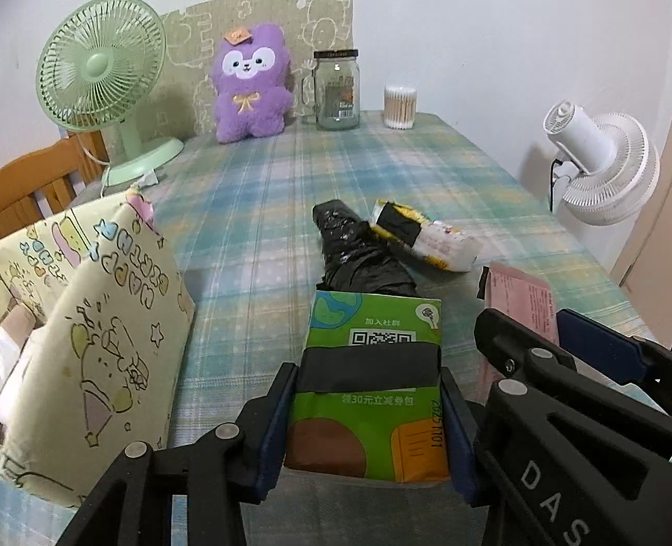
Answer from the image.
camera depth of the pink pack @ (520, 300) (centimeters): 13
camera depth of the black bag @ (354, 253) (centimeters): 20
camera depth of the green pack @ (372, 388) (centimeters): 10
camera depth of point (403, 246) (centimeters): 22
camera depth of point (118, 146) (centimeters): 55
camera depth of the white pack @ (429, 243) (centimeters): 20
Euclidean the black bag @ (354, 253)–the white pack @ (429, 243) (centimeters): 5
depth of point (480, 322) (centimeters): 12
